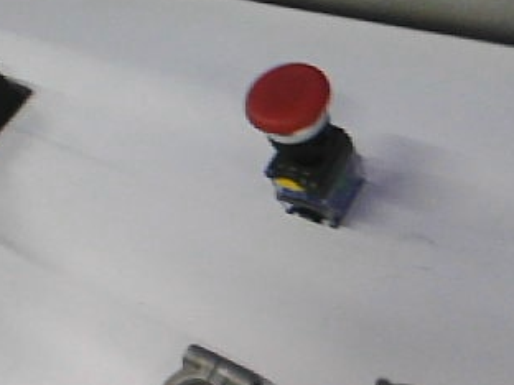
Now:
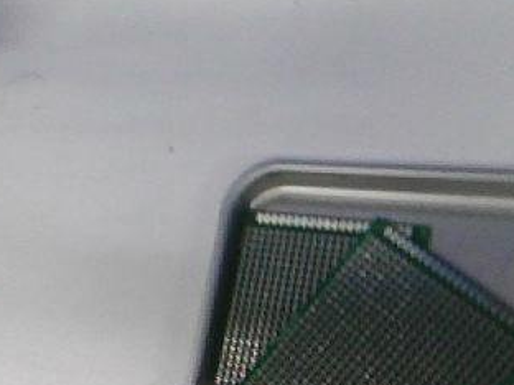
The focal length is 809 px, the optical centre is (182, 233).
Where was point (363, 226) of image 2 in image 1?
out of view
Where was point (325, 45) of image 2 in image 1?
out of view
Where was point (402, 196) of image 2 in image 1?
out of view
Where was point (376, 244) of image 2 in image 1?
out of view
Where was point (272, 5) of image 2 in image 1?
out of view
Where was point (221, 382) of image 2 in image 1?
out of view
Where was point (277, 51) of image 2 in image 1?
out of view
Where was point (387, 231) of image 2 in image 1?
out of view
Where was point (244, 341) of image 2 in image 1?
out of view
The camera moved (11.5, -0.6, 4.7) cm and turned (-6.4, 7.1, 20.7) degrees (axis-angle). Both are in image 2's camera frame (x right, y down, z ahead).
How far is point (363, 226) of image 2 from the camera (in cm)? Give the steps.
In image 1: out of view, so can't triangulate
Depth by eye ≈ 25.2 cm
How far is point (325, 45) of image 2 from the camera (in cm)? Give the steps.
In image 1: out of view, so can't triangulate
Depth by eye ≈ 28.3 cm
